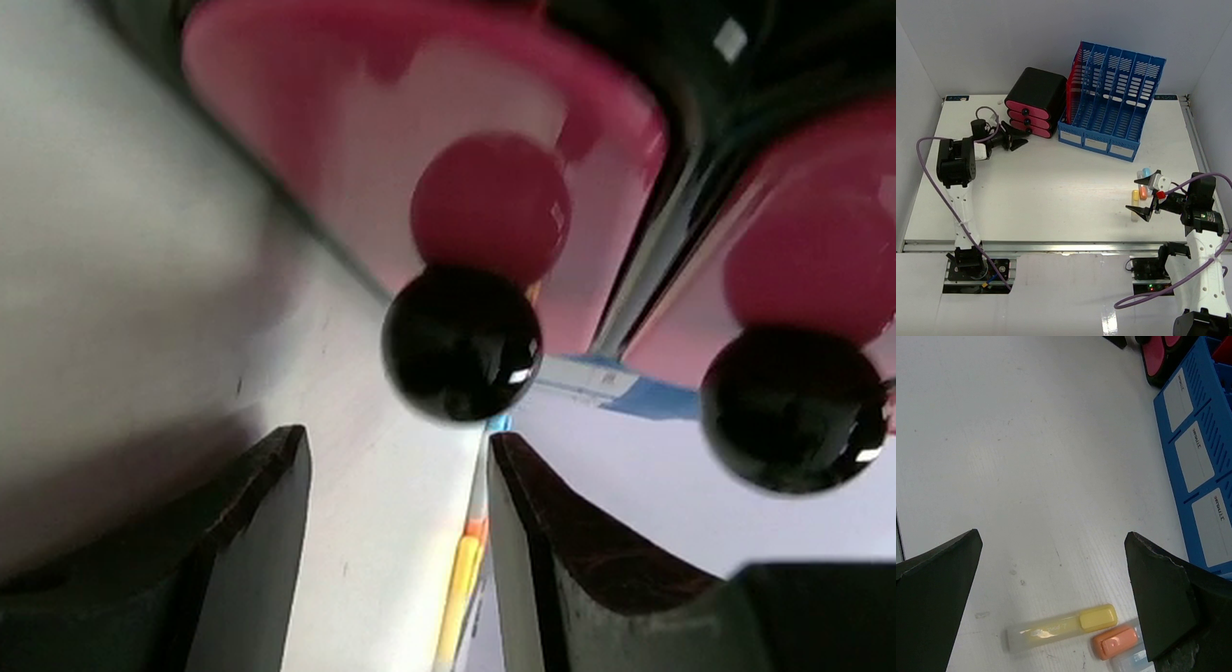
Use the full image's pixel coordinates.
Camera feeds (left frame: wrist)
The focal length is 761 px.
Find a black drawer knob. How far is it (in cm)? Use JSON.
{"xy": [462, 344], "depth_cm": 12.2}
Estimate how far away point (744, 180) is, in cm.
7.5
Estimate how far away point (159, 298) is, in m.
0.100
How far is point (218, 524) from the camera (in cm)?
9.6
